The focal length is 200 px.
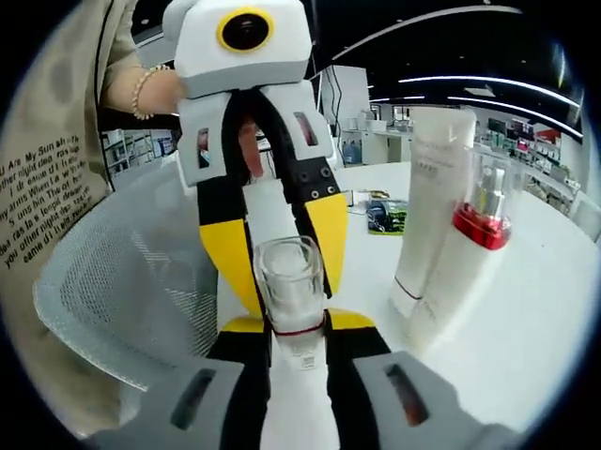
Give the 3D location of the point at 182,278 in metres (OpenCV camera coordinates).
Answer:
(-0.160, 0.075, 0.234)

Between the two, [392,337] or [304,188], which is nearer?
[304,188]

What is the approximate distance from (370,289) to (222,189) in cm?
18.9

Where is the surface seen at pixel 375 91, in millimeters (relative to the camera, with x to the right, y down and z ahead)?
(2180, -3789, 4337)

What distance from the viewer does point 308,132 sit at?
0.101m

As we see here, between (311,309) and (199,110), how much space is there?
0.413ft

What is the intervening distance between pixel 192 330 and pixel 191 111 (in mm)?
205

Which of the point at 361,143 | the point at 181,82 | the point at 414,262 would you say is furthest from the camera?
the point at 361,143

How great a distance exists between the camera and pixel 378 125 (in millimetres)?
3205

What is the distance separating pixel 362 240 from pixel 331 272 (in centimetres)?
21.7

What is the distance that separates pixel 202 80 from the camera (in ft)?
0.255

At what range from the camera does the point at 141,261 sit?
19.0cm

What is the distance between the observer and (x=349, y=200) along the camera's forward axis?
0.398 m

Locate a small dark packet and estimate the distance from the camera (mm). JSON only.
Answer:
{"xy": [385, 216], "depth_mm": 348}

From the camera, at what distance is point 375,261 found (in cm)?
24.7

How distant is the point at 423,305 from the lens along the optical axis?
0.123m

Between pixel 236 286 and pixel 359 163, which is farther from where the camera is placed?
pixel 359 163

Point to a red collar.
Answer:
(474, 234)

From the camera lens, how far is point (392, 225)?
1.041ft
